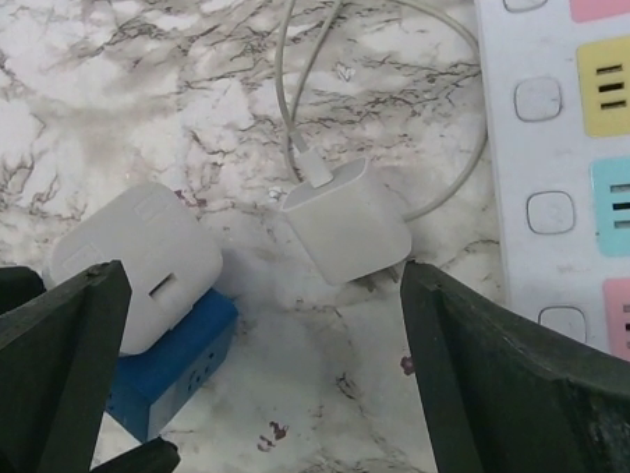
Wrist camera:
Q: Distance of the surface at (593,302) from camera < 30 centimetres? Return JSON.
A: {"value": true}
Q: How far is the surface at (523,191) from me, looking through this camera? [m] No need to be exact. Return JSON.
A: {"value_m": 0.21}
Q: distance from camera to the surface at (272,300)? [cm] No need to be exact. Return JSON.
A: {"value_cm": 28}
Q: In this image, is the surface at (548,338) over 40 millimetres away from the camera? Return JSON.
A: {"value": true}
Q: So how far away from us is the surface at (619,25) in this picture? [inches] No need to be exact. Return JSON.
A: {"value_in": 8}
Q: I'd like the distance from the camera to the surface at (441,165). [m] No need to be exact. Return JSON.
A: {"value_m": 0.25}
